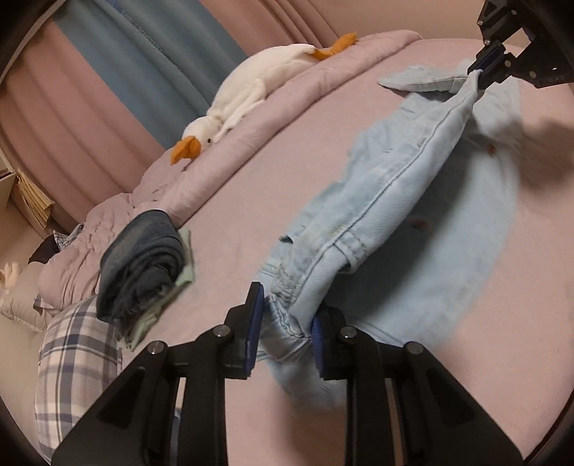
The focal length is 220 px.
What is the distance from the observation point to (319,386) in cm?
13.0

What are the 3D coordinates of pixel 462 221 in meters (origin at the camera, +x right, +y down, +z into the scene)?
(0.145, -0.010, 0.138)

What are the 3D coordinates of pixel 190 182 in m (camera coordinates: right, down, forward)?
(-0.229, -0.120, 0.475)

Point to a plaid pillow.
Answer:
(75, 355)

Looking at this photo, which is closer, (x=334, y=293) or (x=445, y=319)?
(x=445, y=319)

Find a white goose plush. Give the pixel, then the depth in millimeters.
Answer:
(251, 93), 599 millimeters

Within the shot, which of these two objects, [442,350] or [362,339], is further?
[442,350]

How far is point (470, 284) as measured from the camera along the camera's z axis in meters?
0.11

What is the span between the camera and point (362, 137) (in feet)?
0.88

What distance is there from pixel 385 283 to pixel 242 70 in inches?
32.07

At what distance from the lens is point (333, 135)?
0.35 meters

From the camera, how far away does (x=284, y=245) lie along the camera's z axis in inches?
6.74

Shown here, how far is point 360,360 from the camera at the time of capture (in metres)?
0.06

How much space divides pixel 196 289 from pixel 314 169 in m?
0.25

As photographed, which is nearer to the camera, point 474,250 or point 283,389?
point 474,250

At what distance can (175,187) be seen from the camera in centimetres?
48.0

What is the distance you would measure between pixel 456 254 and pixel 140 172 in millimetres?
1370

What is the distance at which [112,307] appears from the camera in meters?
0.26

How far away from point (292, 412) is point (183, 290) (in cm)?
26.5
